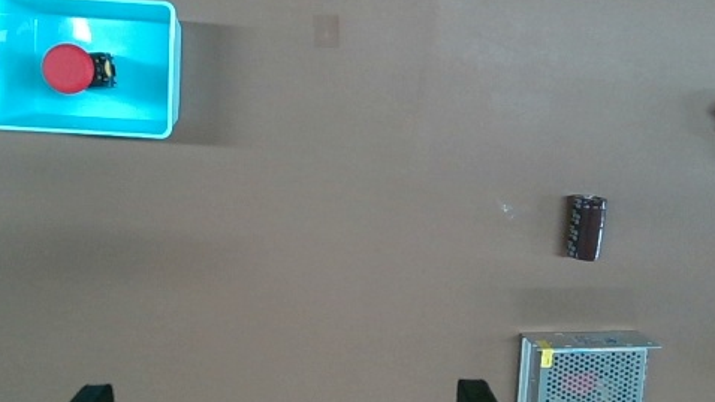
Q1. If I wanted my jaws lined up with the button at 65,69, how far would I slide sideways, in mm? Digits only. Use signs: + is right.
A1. -190

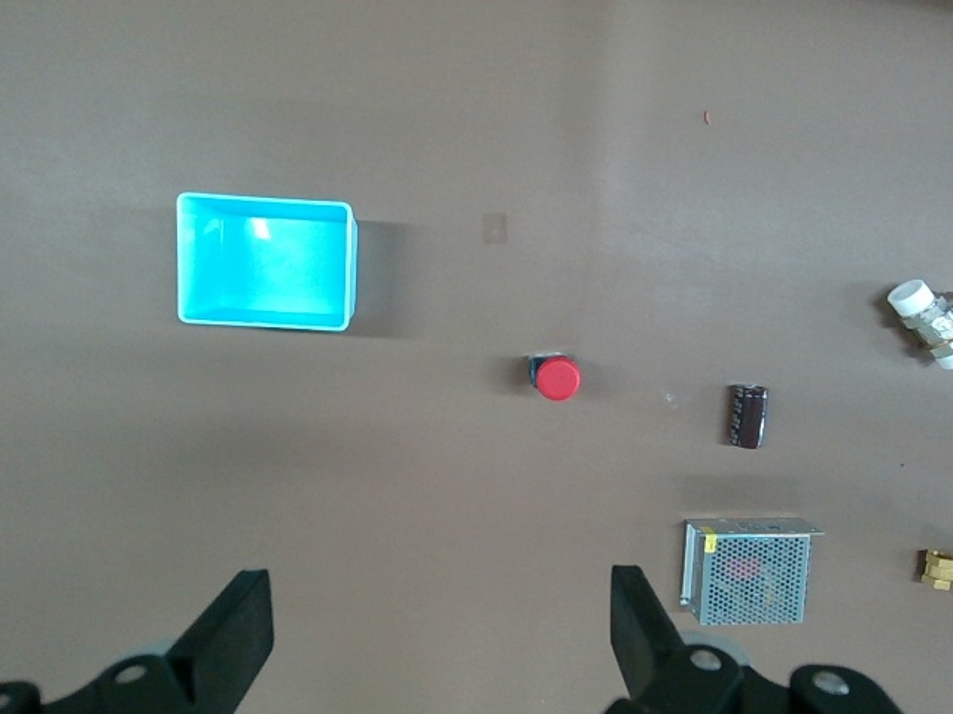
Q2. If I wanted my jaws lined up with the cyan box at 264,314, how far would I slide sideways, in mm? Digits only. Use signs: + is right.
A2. -193

